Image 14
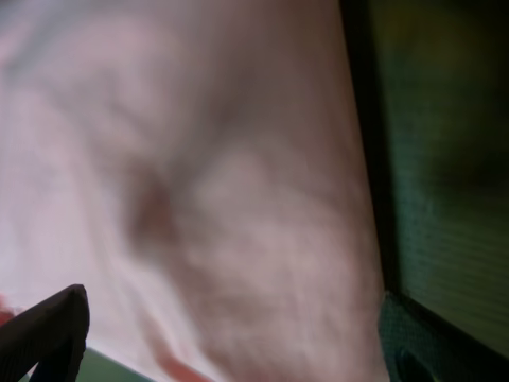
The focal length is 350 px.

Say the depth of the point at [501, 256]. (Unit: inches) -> 4.6 in
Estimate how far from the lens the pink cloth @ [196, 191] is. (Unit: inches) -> 5.1 in
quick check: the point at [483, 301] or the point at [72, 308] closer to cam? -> the point at [72, 308]
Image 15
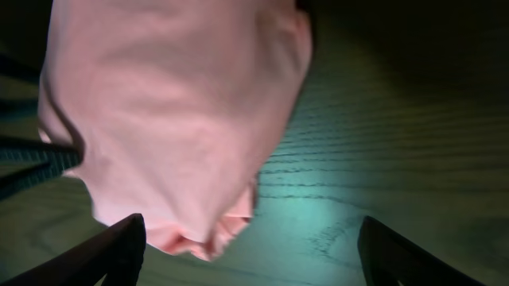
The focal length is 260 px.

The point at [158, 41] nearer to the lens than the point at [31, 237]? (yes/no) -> yes
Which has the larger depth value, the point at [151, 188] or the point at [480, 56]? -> the point at [151, 188]
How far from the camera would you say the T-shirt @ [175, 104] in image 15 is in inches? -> 6.0 in
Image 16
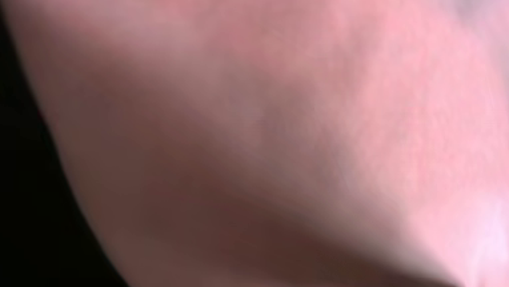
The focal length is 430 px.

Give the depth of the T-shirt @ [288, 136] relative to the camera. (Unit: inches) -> 3.7 in
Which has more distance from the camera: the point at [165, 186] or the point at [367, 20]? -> the point at [367, 20]
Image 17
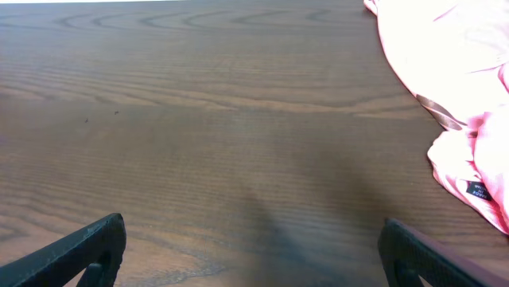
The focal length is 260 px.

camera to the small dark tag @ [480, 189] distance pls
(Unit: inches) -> 8.6 in
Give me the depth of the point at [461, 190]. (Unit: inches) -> 8.7 in
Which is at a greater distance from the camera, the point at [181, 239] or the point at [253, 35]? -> the point at [253, 35]
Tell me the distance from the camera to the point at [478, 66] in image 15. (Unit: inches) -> 5.1 in
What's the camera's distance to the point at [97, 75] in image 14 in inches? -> 5.0 in
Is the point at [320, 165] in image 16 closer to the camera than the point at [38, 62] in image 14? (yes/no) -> yes
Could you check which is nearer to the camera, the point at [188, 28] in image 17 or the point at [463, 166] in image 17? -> the point at [463, 166] in image 17
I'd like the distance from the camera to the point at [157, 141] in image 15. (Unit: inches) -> 6.3 in
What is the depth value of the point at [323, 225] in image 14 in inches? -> 4.9 in
